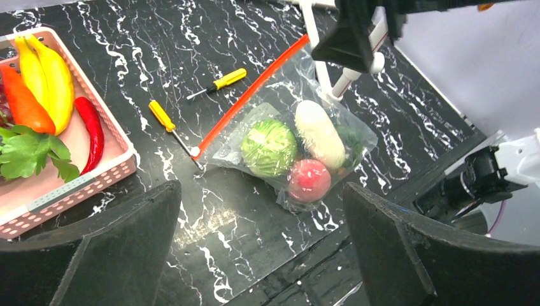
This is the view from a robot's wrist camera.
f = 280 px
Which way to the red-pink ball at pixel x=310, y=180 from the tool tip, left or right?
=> right
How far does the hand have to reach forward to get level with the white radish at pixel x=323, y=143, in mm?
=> 229 mm
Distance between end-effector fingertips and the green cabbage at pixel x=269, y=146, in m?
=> 0.30 m
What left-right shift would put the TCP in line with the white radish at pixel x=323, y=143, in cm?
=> right: 10 cm
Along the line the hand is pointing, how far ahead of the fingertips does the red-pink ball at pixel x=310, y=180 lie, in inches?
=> 7 in
